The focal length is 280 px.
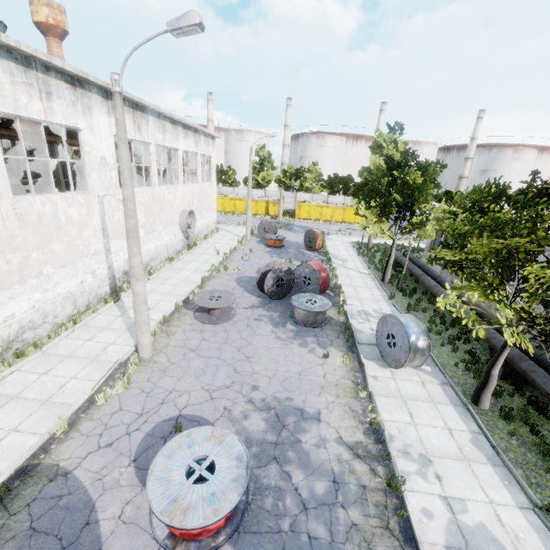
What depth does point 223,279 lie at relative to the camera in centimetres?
1812

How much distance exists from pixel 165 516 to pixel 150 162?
18058 mm

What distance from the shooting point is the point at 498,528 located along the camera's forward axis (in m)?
5.94

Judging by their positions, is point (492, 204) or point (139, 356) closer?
point (492, 204)

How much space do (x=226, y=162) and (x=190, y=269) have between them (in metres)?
68.8

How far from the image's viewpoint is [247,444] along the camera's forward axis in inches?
289

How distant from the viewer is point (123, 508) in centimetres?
579

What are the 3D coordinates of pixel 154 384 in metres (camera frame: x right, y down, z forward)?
(-3.99, 3.62, 9.09)

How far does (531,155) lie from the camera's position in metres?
70.6

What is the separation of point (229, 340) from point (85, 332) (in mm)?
6023

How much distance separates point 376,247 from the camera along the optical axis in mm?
29828

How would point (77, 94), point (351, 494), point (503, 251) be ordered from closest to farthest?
1. point (351, 494)
2. point (503, 251)
3. point (77, 94)

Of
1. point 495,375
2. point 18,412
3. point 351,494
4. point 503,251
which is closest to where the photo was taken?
point 351,494

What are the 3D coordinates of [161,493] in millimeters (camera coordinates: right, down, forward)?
(-2178, 4216, 5301)

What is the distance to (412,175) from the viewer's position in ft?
47.9

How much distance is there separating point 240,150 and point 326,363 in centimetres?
7661

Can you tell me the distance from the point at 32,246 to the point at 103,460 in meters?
8.06

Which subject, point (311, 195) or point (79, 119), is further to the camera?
point (311, 195)

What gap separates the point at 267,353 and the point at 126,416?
16.9 feet

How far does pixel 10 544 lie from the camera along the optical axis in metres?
5.13

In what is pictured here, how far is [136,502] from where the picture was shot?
19.4ft

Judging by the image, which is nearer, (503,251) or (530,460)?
(503,251)

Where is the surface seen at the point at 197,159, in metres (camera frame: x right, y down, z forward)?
(-7.07, -10.51, 25.00)
